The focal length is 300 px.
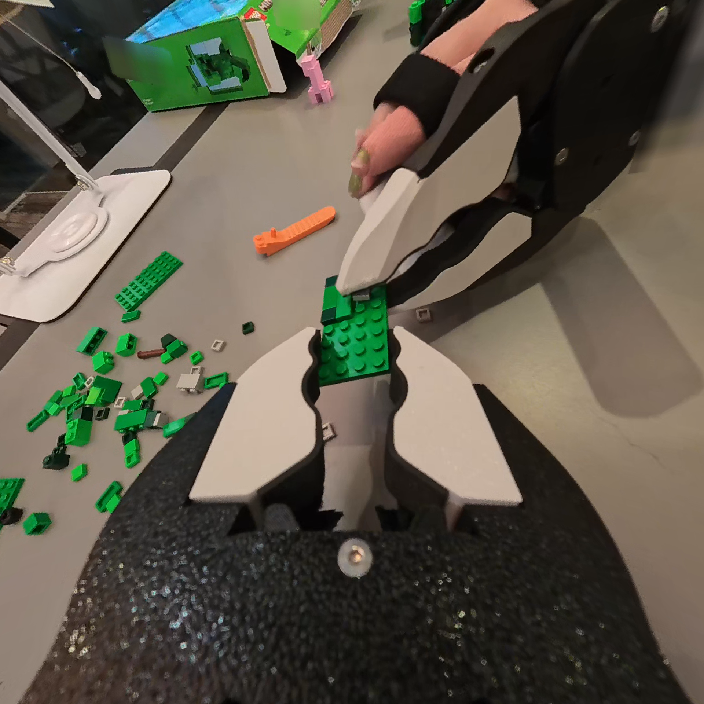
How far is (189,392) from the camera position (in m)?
0.204

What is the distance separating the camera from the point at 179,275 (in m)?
0.270

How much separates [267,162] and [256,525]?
0.360 metres

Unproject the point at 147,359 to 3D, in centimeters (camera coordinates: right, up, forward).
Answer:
(-15.9, -0.6, 23.0)

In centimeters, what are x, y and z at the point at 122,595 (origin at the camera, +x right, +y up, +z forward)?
(-3.7, -4.0, 4.8)

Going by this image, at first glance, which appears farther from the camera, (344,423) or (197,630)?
(344,423)

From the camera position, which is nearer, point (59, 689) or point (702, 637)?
point (59, 689)

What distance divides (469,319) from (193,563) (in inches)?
6.58

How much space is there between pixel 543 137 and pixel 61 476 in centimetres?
32.9

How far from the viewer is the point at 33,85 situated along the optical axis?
82.52 inches

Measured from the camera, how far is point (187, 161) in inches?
14.78

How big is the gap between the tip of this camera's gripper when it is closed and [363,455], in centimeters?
6.4

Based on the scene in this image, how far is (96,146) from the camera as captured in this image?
7.373 feet

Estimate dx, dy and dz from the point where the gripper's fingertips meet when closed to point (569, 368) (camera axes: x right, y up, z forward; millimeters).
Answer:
(108, -17, 4)

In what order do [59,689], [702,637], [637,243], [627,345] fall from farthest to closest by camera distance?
[637,243] → [627,345] → [702,637] → [59,689]

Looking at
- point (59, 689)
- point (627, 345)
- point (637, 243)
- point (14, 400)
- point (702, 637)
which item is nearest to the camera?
point (59, 689)

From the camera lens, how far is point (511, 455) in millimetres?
71

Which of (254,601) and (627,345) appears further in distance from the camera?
(627,345)

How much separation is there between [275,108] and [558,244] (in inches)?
15.17

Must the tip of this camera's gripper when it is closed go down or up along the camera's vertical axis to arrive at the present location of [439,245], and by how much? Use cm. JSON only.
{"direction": "up", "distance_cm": 4.3}

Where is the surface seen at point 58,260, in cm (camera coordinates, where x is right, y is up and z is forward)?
(-33.0, 10.3, 33.1)

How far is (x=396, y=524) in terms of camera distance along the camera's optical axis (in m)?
0.137

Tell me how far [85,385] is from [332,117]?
356mm

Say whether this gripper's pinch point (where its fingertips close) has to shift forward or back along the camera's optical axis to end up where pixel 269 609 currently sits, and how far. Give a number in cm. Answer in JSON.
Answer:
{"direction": "back", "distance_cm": 10.0}

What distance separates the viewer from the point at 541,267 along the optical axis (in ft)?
0.583

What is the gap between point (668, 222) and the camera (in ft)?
0.554

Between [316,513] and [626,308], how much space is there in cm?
19.1
